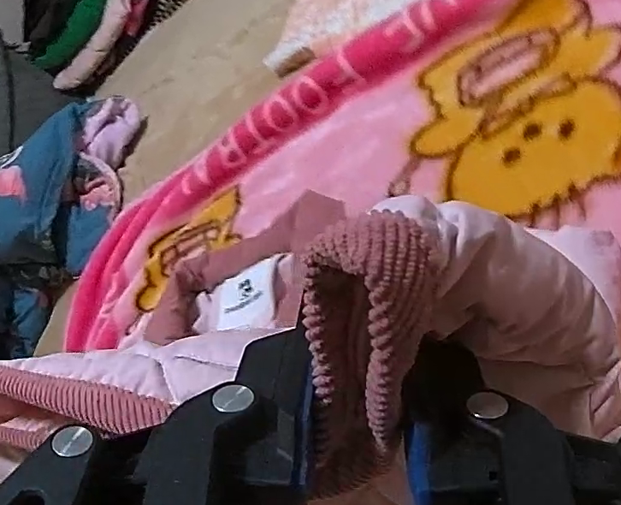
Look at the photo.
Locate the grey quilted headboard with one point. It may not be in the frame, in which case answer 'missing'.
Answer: missing
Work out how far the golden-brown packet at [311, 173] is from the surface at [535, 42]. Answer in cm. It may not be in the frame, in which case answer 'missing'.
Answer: missing
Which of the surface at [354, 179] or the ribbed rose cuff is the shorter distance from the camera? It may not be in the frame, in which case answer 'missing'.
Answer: ribbed rose cuff
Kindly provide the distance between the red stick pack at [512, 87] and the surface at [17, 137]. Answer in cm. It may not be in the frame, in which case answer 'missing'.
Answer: missing
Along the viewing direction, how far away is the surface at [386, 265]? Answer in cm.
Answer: 7.7
